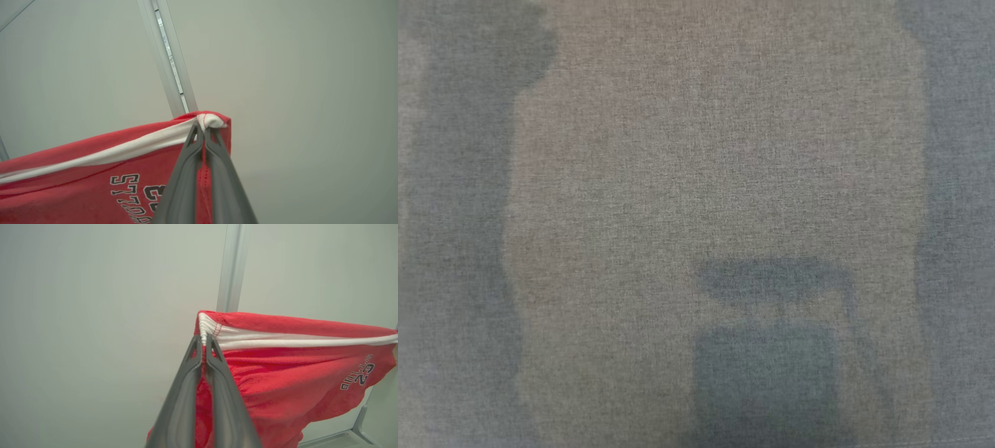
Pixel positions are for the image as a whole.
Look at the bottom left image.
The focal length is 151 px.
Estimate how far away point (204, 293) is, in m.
0.42
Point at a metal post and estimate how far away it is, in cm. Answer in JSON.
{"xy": [231, 267], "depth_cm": 42.6}
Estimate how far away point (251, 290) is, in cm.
45.3
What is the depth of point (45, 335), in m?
0.35
